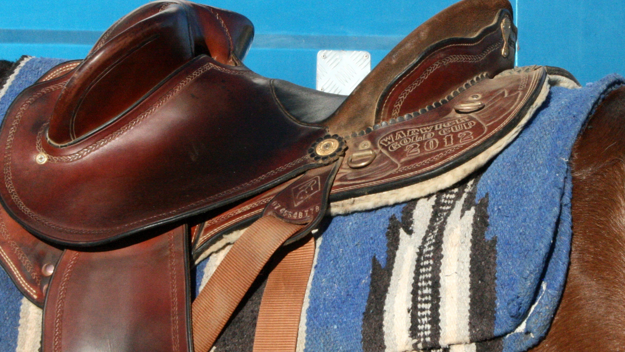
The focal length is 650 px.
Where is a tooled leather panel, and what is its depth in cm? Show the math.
Location: (404, 150)
Endpoints: (196, 240), (540, 86)
Size in pixels = √((540 - 196)² + (240 - 86)²) = 377 px
Real size ≈ 43.7 cm
Depth = focal length · real size / size in pixels = 650 · 43.7 / 377 = 75.3 cm
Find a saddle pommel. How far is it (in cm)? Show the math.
Location: (144, 62)
Endpoints: (50, 117), (234, 12)
Size in pixels = √((234 - 50)² + (117 - 12)²) = 212 px
Real size ≈ 25.7 cm
Depth = focal length · real size / size in pixels = 650 · 25.7 / 212 = 78.8 cm
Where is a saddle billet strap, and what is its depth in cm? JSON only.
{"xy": [258, 251], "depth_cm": 72.7}
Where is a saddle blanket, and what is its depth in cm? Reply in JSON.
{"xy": [355, 284], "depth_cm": 72.2}
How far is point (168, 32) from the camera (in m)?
0.805
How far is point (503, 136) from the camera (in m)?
0.735
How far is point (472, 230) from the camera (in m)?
0.695
